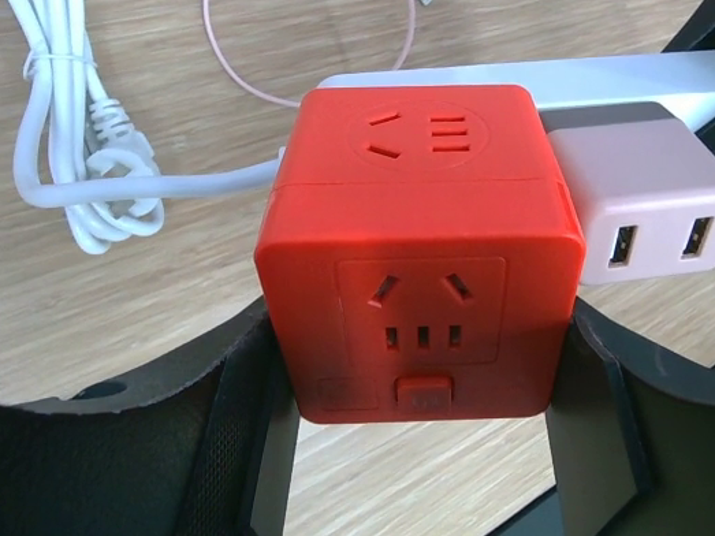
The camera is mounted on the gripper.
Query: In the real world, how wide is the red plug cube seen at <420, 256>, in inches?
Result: Looks like 2.3 in.
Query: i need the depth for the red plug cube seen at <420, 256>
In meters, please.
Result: About 0.093 m from the camera.
